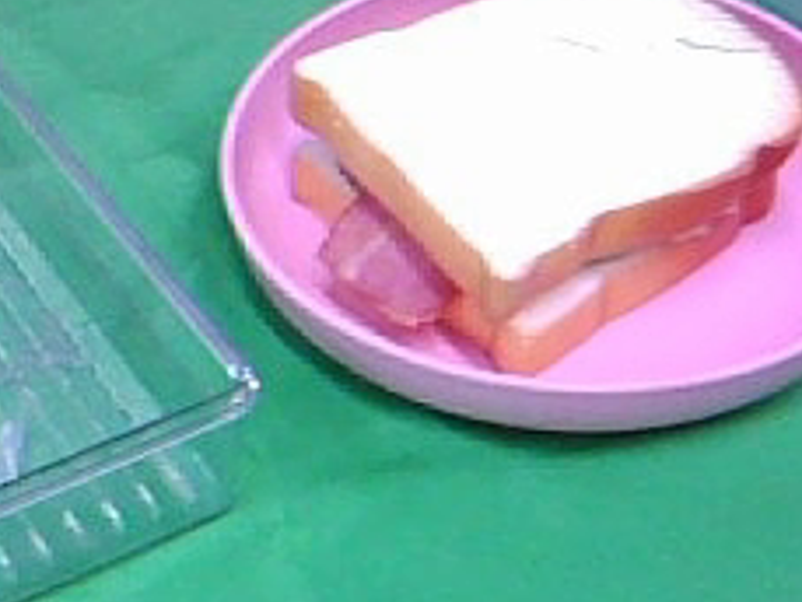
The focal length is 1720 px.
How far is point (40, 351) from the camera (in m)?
0.519
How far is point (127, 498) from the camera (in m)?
0.449
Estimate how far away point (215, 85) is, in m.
0.611
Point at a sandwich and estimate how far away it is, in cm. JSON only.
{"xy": [523, 159], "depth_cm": 50.6}
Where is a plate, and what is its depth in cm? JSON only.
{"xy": [751, 323], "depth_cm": 51.7}
